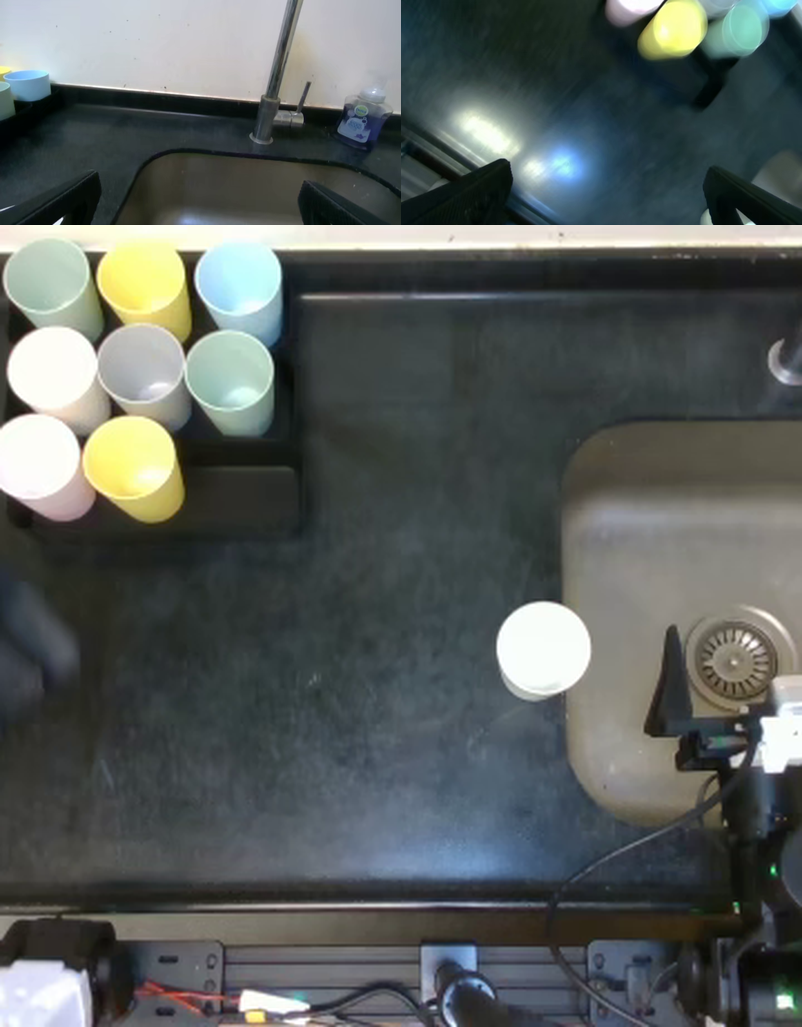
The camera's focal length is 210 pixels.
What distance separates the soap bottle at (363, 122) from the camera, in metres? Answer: 0.383 metres
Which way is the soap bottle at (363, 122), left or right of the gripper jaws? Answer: right
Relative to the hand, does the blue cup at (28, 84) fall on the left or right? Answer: left
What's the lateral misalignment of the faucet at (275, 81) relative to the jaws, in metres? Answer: right by 0.111 metres
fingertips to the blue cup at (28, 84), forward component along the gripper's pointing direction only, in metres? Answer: 0.264 metres
